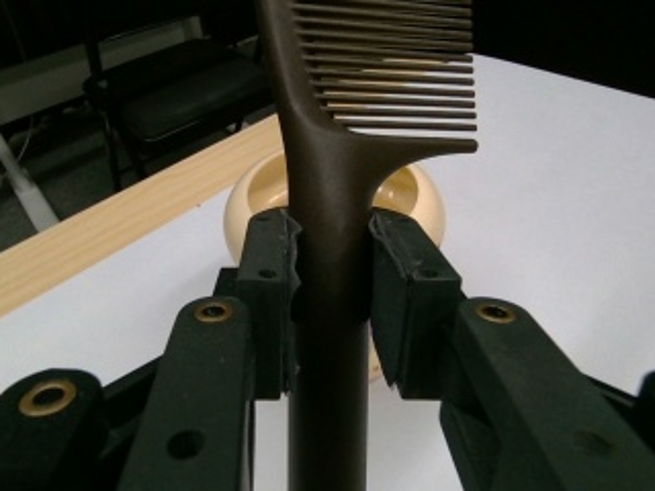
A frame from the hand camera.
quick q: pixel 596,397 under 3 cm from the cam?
nope
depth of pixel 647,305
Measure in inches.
10.8 in
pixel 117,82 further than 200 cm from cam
nope
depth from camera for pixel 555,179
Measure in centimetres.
36.7 cm
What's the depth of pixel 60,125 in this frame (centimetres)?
180.5 cm
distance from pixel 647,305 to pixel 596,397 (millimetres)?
270 mm
